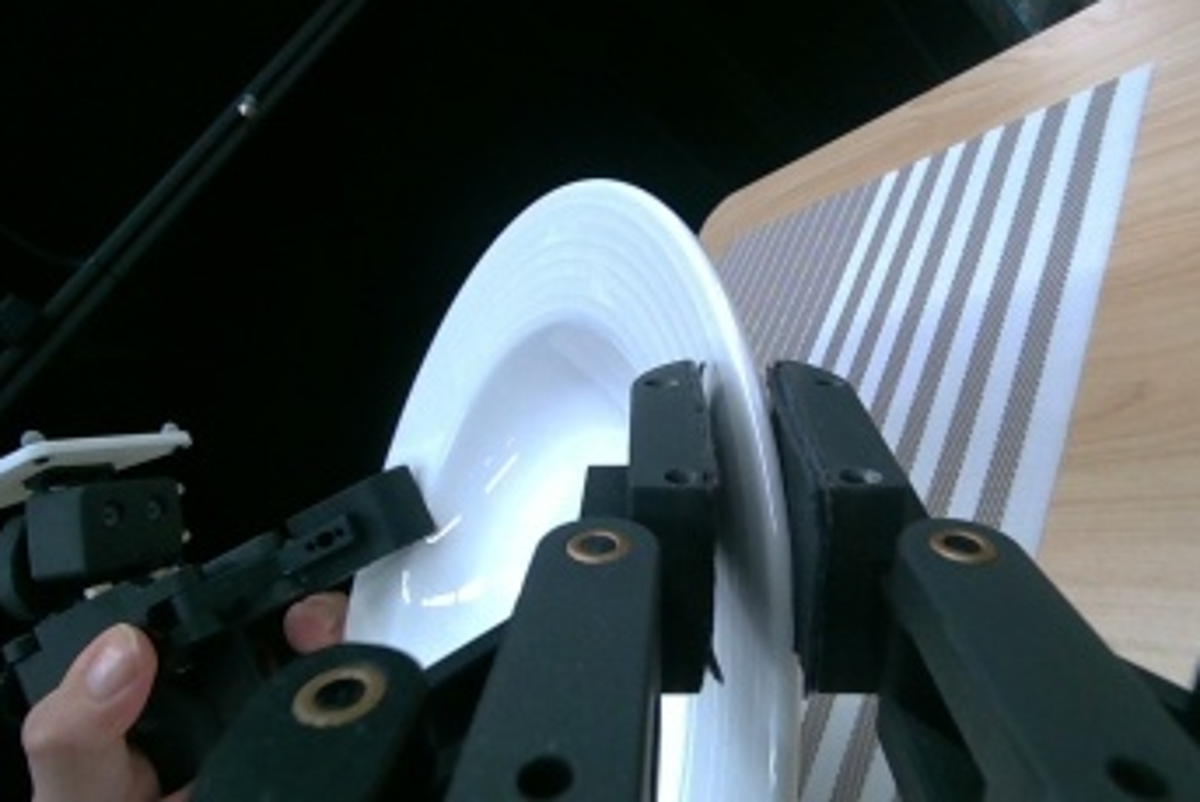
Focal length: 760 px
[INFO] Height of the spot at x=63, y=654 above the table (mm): 203
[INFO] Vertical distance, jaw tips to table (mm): 153
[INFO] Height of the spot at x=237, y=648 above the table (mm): 166
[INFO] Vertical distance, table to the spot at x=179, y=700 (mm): 171
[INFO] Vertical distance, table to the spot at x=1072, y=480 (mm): 0
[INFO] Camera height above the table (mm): 211
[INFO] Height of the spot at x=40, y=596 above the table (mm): 217
